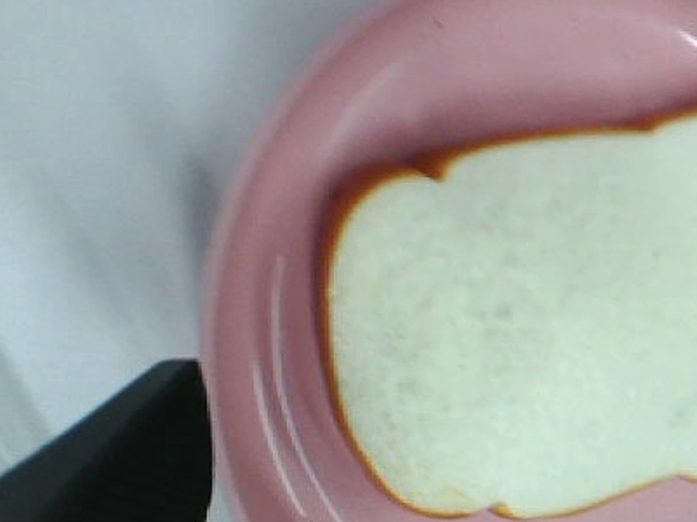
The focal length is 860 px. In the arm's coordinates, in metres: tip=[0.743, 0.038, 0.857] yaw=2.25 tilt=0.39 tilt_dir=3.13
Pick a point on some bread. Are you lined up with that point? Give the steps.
Bread: pixel (558, 307)
Where the gripper would land: (357, 288)
Gap right in the image ≈ 0.052 m
Gap up in the image ≈ -0.005 m
Image right, in the arm's axes = (cos(yaw), sin(yaw)) = (cos(2.25), sin(2.25)) = (-0.628, 0.778)
Image up, in the arm's axes = (-sin(yaw), cos(yaw)) = (-0.778, -0.628)
Move = gap right × image right + gap up × image up = 0.052 × (-0.628, 0.778) + (-0.005) × (-0.778, -0.628) = (-0.029, 0.044) m
Goal = tip + move = (0.743, 0.038) + (-0.029, 0.044) = (0.714, 0.082) m
Length of the move = √((-0.029)² + 0.044²) = 0.053 m
Lined up (within 0.02 m)? 0.053 ≥ 0.02, so no
